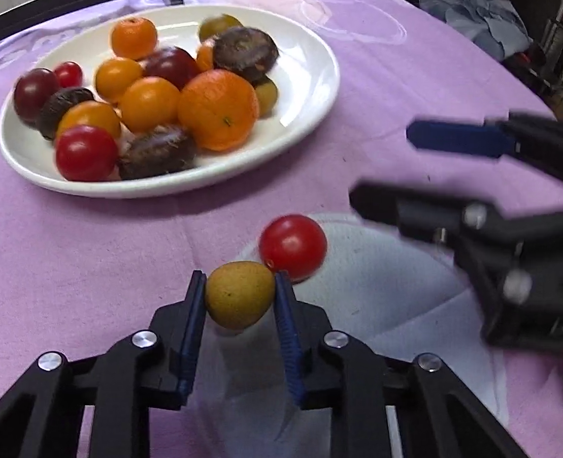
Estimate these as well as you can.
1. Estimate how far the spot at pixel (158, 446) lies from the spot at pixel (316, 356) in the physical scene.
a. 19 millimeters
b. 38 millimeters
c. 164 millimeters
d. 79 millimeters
d
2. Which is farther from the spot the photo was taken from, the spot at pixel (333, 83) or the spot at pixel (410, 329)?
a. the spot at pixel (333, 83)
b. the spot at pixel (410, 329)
a
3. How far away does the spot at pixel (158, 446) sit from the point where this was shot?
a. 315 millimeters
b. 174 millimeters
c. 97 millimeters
c
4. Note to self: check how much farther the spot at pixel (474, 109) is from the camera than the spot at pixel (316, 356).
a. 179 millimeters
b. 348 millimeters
a
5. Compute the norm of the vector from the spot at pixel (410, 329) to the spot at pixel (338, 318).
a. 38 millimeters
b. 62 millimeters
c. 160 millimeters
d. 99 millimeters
a
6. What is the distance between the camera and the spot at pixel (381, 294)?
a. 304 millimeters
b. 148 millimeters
b
